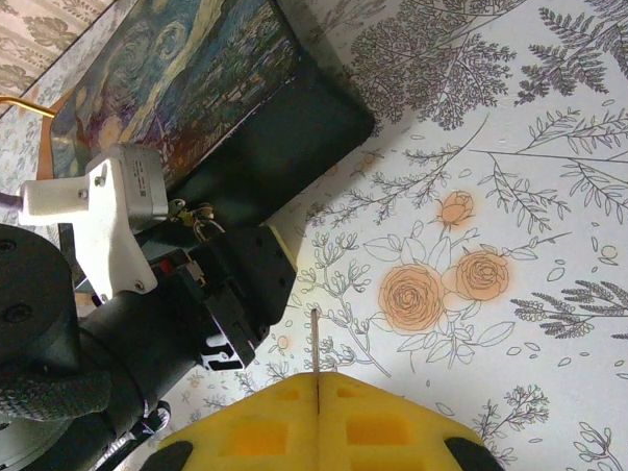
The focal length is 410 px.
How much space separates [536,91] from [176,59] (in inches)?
8.44

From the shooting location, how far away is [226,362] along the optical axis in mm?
210

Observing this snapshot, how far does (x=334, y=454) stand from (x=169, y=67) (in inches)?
10.51

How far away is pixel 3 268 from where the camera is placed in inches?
4.54

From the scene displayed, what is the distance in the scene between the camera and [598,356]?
17.9 centimetres

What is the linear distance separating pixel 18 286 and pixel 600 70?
0.845 ft

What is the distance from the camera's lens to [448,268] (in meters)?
0.224

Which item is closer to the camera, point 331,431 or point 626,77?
point 331,431

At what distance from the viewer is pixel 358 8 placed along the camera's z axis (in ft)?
0.961

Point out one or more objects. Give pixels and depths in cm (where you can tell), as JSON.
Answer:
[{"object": "key", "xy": [316, 343]}, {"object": "small brass padlock", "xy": [193, 214], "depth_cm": 24.8}]

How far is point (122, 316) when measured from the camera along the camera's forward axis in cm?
18.0

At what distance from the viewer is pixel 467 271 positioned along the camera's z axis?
0.716ft

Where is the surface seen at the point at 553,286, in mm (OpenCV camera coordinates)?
(115, 24, 194)

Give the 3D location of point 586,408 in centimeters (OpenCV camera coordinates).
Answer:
(12.1, 7.7, 17.8)

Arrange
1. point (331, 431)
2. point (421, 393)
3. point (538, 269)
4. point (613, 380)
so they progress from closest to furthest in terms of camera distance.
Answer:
1. point (331, 431)
2. point (613, 380)
3. point (538, 269)
4. point (421, 393)

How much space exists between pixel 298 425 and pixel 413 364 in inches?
6.81

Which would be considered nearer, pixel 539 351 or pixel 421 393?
pixel 539 351

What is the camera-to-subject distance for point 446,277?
224 millimetres
